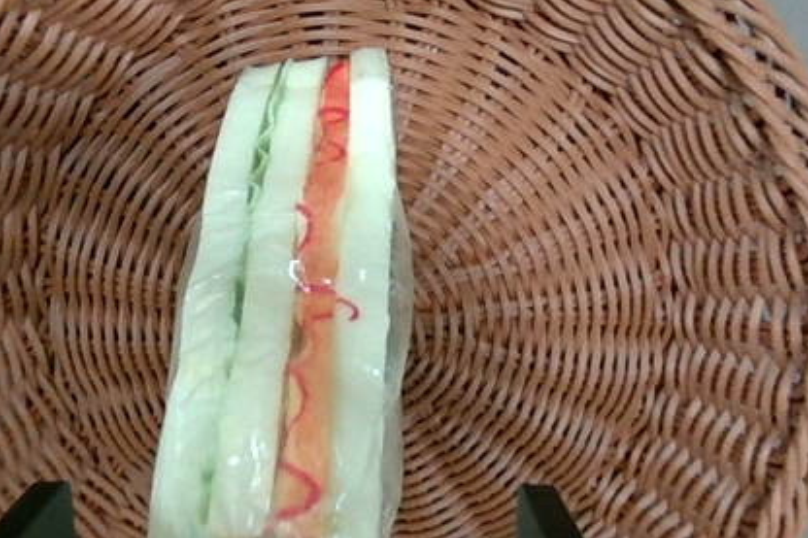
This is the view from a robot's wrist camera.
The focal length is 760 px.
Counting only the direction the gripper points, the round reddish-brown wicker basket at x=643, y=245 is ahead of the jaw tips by 0.093 metres.
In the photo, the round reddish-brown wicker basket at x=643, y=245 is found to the right of the gripper.
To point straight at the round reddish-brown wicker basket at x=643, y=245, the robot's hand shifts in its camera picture up.
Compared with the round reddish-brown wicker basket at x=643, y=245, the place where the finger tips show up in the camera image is lower.
